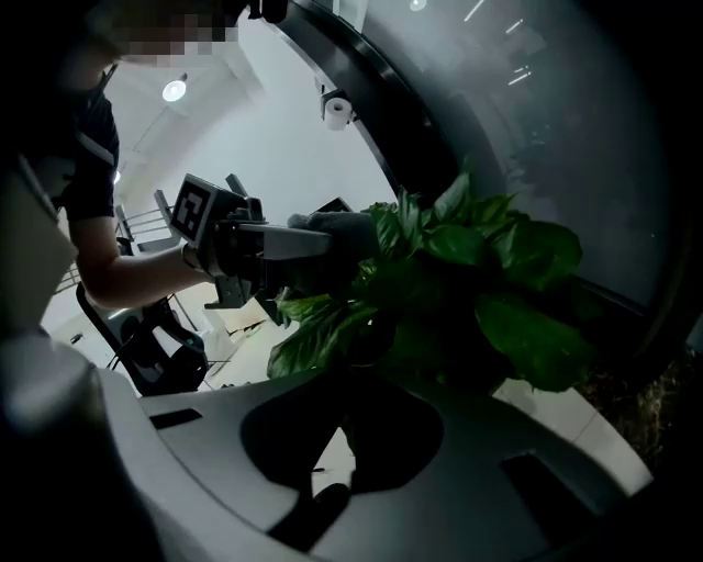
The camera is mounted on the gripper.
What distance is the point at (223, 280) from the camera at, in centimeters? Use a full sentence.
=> The point at (223, 280) appears at a camera distance of 17.3 cm.
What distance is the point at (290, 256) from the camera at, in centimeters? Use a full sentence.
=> The point at (290, 256) appears at a camera distance of 15.0 cm.
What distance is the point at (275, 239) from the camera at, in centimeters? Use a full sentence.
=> The point at (275, 239) appears at a camera distance of 14.5 cm.
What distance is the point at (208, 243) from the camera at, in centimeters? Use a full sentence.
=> The point at (208, 243) appears at a camera distance of 13.6 cm.
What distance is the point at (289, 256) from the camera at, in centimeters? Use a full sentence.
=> The point at (289, 256) appears at a camera distance of 15.0 cm.
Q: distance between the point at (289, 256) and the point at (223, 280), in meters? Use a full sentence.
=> The point at (289, 256) and the point at (223, 280) sit about 0.103 m from each other.
